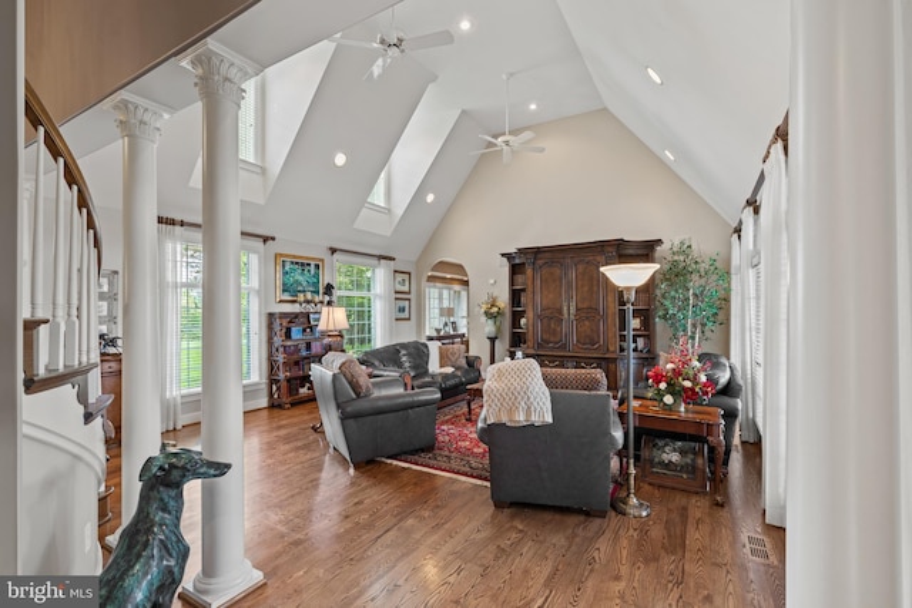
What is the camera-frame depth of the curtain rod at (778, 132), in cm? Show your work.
Edges: (788, 109), (764, 161)
Physical size across the line of sight ≈ 35.9 cm
Size in pixels = √((788 - 764)² + (161 - 109)²) = 57 px
Focal length ≈ 420 px
Depth = focal length × physical size / size in pixels = 420 × 35.9 / 57 = 264.5 cm
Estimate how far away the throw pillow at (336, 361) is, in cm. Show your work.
Edges: (320, 359), (355, 359)
Physical size across the line of sight ≈ 35.6 cm
Size in pixels = 355 - 320 = 35 px
Depth = focal length × physical size / size in pixels = 420 × 35.6 / 35 = 427.2 cm
